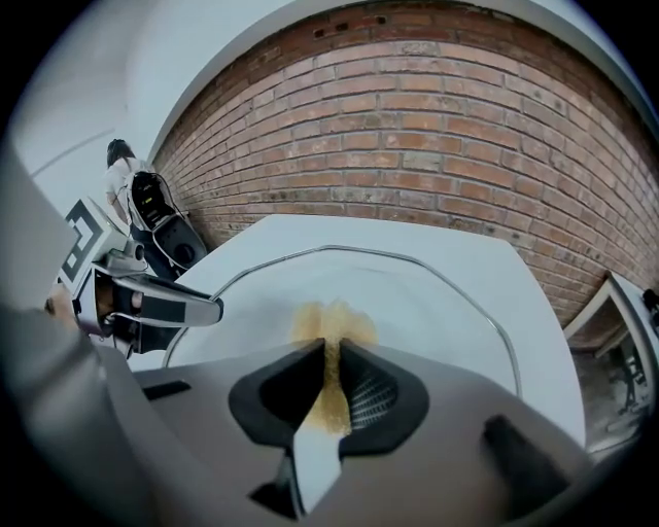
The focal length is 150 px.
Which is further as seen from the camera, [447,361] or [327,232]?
[327,232]

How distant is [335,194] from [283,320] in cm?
49.7

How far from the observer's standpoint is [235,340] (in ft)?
0.619

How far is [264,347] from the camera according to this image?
0.593 ft

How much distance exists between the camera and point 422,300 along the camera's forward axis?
0.211 m

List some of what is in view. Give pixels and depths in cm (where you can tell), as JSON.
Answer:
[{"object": "lid", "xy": [434, 300], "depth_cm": 20.8}, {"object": "sponge", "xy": [331, 339]}]

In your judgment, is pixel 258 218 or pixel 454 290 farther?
pixel 258 218

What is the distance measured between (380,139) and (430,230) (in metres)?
0.312

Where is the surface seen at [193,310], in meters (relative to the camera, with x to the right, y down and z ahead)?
(-0.129, 0.044, 0.114)

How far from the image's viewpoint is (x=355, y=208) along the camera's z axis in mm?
562

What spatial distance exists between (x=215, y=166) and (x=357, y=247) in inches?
39.74

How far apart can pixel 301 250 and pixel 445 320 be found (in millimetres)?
303

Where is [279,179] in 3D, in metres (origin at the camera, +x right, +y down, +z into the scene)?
(-0.230, -0.368, 0.618)

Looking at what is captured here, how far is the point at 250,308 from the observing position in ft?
0.760

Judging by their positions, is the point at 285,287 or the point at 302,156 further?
the point at 302,156

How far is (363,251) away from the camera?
0.323 meters

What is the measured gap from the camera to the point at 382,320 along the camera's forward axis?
0.197m

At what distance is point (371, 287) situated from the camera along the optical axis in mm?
244
